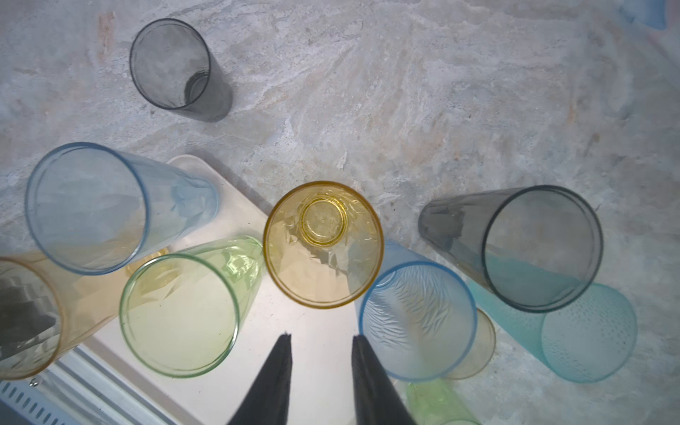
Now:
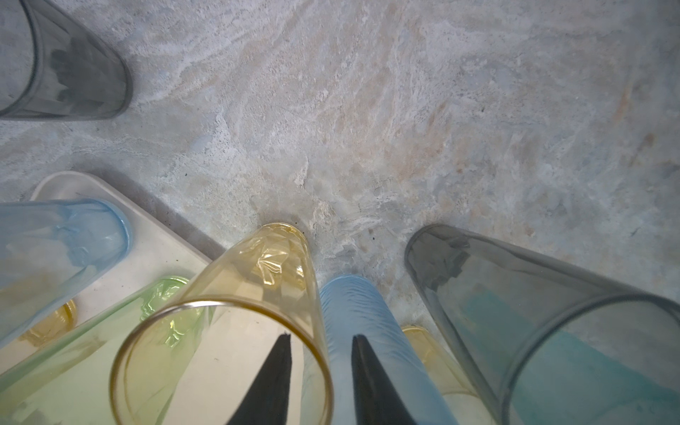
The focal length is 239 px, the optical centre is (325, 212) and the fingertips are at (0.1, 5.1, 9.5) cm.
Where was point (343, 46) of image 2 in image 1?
[371, 76]
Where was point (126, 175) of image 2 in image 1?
[220, 160]
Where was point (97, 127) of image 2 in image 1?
[205, 128]
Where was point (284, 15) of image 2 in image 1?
[333, 57]
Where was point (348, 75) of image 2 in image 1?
[375, 94]
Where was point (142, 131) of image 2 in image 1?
[234, 130]
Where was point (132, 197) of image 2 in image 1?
[223, 175]
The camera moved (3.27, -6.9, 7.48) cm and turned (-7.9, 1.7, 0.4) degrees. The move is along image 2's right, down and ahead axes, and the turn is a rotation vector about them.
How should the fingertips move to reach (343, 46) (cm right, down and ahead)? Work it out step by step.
Same point in image 1: (371, 76)
Lens distortion: small
Without the rotation = (371, 76) rotated by (7.9, -1.7, -0.4) degrees = (367, 29)
Parallax in x = 367 - 343 = 24 px
Pixels from centre = 367 - 325 = 42 px
Depth = (focal length × move right - pixels from centre × move ahead) / parallax = (239 × 3.27 - 42 × 7.48) / 24 = (781.53 - 314.16) / 24 = 467.37 / 24 = 19.5 cm
Right of the camera ≈ 1.5 cm
Down from the camera ≈ -12.7 cm
From the fingertips = (right, down, depth) - fingertips = (1.5, -12.7, 19.5) - (0.1, 5.1, 9.5) = (1.4, -17.8, 10.0) cm
Would closing now pinch that exact spot? no
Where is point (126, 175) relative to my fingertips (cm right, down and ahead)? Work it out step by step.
Same point in image 1: (220, 160)
Lens distortion: small
Without the rotation = (220, 160) rotated by (7.9, -1.7, -0.4) degrees = (206, 124)
Parallax in x = 206 - 126 = 80 px
Pixels from centre = 206 - 325 = -119 px
Depth = (focal length × move right - pixels from centre × move ahead) / parallax = (239 × 3.27 - (-119) × 7.48) / 80 = (781.53 - (-890.12)) / 80 = 1671.65 / 80 = 20.9 cm
Right of the camera = (x - centre x) × depth / focal length = (126 - 325) × 20.9 / 239 = -17.4 cm
Down from the camera = (y - centre y) × depth / focal length = (175 - 212) × 20.9 / 239 = -3.2 cm
From the fingertips = (right, down, depth) - fingertips = (-17.4, -3.2, 20.9) - (0.1, 5.1, 9.5) = (-17.5, -8.3, 11.4) cm
Would closing now pinch that exact spot? no
